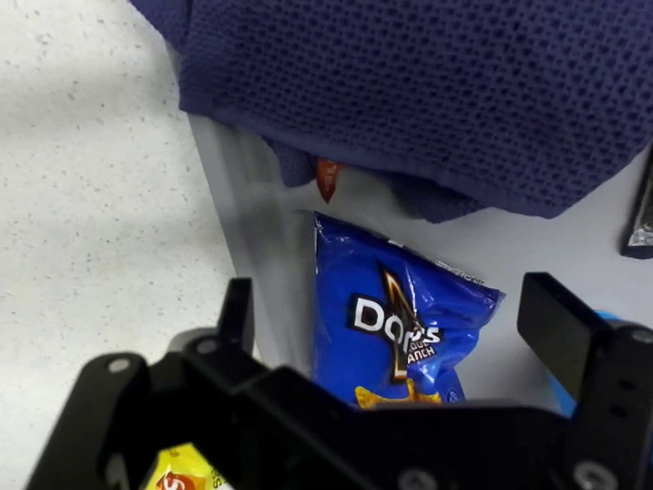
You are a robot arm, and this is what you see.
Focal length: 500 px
The point at (x=372, y=288) and the point at (x=398, y=364): distance? (in centimetres) Just the number.
Answer:
5.0
The point at (x=619, y=276) and the point at (x=434, y=128): distance? (in centimetres) Just the number.
Answer:
19.6
The point at (x=576, y=352) and the point at (x=372, y=246): distance? (in centimetres) Just the number.
Answer:
16.0
how much farther is the point at (x=398, y=364) compared to the point at (x=434, y=128)
(in centimetres) Just the number.
Answer:
8.6
Which of these two is further from the camera: the point at (x=576, y=352), the point at (x=619, y=276)?
Answer:
point at (x=619, y=276)
Estimate the camera's range to the point at (x=372, y=246). (in centimetres) Just the number.
Answer:
28.5
What's the camera's distance to the point at (x=372, y=288)? (in centimetres) Just the number.
Answer:
28.6
At what distance from the camera does the point at (x=158, y=73) appear? (in centimetres) Just the number.
Answer:
24.8
